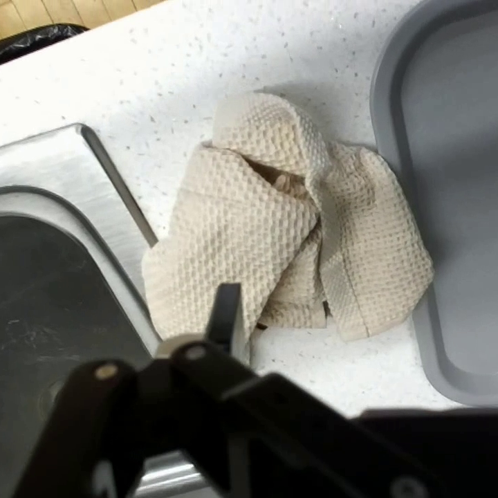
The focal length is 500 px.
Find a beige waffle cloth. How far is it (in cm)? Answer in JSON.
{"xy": [292, 220], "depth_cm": 26.5}
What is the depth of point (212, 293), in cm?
28.7
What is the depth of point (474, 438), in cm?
8.7
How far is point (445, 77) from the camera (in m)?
0.29
